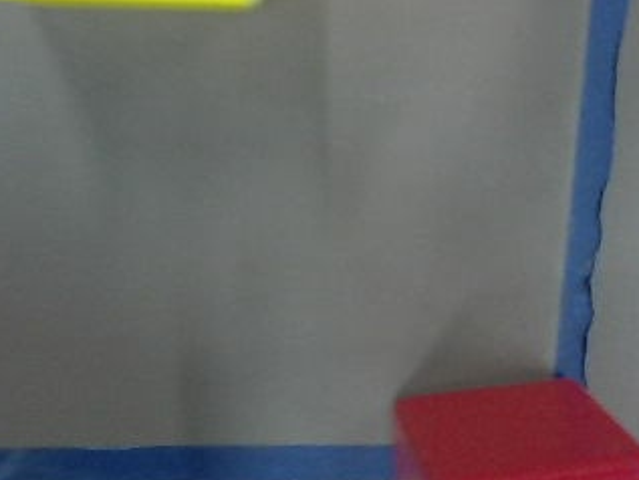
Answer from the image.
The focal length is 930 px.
distance camera the spot at [420, 188]
(in centimetres) Answer: 22.5 centimeters
I want to know how far the spot at [392, 418] is from the camera. (in centimetres) Answer: 23.7 centimeters
How far back from the lens is the spot at [43, 462] in centimetres? Answer: 23.1 centimeters
